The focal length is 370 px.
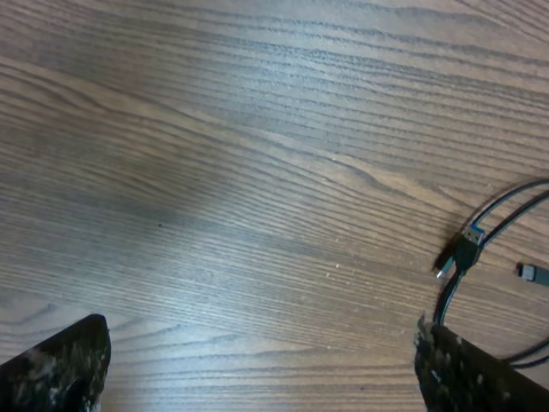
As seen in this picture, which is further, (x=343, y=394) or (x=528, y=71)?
(x=343, y=394)

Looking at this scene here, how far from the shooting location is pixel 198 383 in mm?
315

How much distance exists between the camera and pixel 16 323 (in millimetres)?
269

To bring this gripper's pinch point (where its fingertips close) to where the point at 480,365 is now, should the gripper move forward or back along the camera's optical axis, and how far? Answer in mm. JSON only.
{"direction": "back", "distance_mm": 25}

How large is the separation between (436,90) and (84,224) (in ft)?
0.878

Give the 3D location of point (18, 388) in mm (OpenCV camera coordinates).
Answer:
(-43, 31, 61)

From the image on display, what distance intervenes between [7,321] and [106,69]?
0.197 metres

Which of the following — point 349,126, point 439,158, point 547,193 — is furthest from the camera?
point 547,193

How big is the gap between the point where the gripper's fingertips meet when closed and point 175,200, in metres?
0.182

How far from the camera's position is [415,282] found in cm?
32.1

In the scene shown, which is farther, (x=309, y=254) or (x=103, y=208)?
(x=309, y=254)

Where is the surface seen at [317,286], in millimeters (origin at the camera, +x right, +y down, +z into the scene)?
(35, 66, 305)

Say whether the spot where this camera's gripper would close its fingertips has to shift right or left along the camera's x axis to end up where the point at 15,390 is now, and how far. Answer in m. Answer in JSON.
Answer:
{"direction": "left", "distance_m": 0.040}

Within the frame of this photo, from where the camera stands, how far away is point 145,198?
0.257m

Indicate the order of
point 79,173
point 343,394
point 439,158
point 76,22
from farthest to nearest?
point 343,394, point 439,158, point 79,173, point 76,22

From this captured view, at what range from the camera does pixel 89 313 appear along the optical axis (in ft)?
0.906

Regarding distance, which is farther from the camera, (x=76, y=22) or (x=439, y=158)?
(x=439, y=158)

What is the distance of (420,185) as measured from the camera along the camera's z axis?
0.291m

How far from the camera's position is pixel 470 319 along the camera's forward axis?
34.6 centimetres

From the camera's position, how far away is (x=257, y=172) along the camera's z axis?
265 millimetres

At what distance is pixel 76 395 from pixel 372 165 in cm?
24.1

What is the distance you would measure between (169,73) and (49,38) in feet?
0.233

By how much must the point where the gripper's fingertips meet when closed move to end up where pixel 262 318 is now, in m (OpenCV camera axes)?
(-0.008, 0.059, 0.210)

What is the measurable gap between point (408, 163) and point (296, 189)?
0.291 ft

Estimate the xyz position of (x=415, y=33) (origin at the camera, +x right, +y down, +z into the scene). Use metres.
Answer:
(0.096, -0.117, 0.253)

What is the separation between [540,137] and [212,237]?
0.887 ft

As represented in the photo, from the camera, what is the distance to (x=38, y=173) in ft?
0.783
